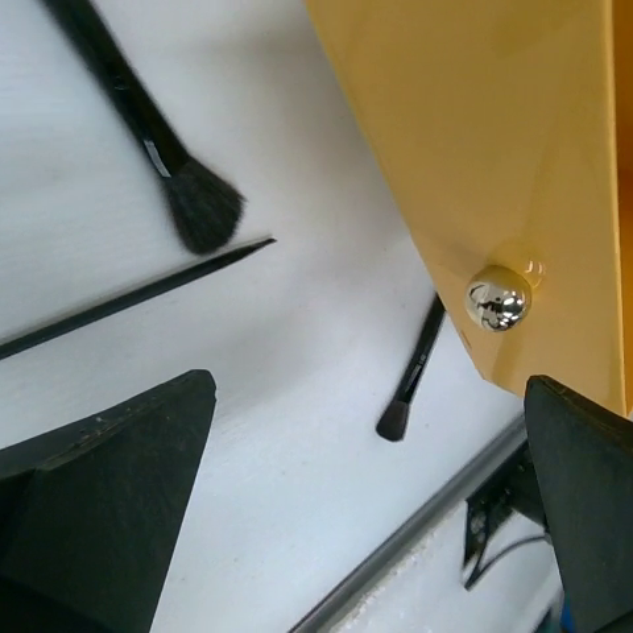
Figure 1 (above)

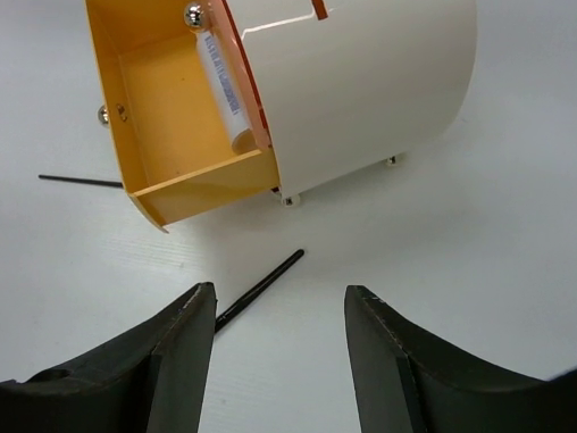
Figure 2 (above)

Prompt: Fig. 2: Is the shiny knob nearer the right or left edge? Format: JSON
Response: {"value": "left"}

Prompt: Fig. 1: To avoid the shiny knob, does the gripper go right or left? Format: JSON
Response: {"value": "left"}

